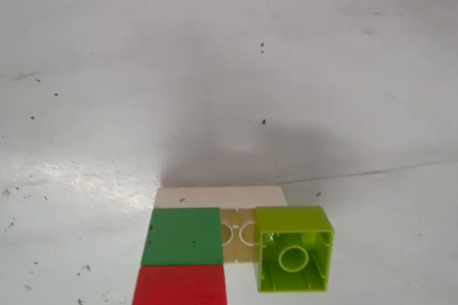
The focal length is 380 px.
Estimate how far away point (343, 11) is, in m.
0.169
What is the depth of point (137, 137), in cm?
19.0
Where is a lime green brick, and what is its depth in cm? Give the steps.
Position in the image: (293, 234)
Edges: (256, 249), (331, 248)
Span in pixels = sqrt((331 - 256)**2 + (249 - 248)**2) = 75 px
Physical span ~ 3.3 cm
Depth = focal length * physical span / span in pixels = 380 * 3.3 / 75 = 16.7 cm
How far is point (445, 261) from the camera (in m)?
0.218
